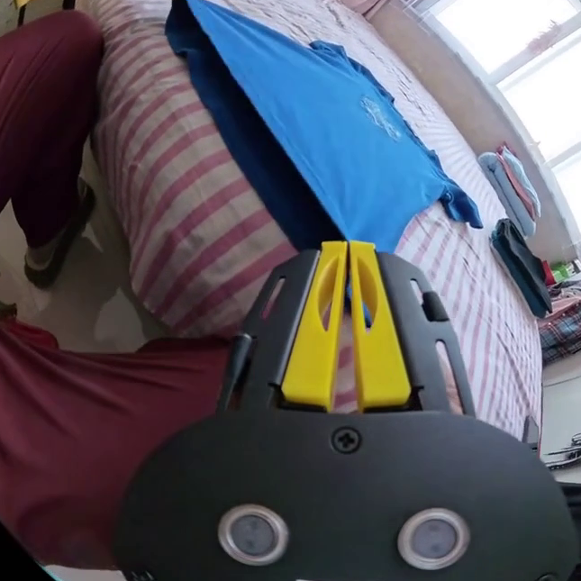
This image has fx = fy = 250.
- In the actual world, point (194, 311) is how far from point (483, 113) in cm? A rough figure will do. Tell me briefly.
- 287 cm or so.
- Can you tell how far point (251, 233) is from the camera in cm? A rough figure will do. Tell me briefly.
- 29 cm or so.
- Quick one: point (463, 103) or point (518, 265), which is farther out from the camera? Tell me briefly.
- Point (463, 103).
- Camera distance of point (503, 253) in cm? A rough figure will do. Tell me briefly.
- Its depth is about 76 cm.
